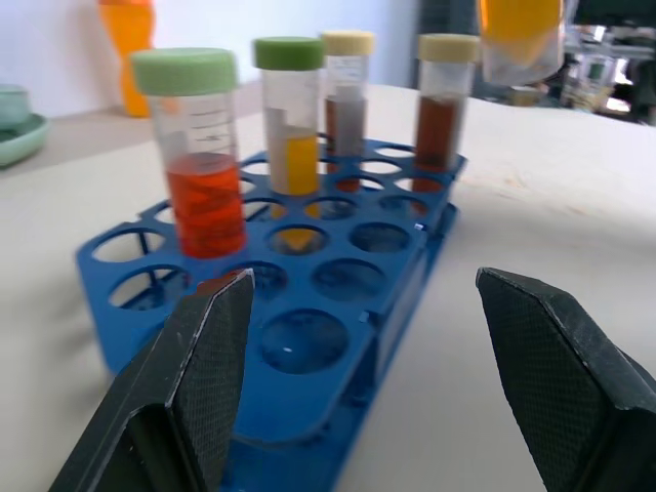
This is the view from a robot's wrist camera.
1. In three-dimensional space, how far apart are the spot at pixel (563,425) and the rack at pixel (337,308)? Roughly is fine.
3 inches
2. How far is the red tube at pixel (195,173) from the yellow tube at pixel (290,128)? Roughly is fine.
3 inches
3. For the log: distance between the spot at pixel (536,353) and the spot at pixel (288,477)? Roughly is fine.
4 inches
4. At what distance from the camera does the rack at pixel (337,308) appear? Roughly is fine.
5 inches
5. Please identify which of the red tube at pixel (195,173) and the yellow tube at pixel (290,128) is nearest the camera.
the red tube
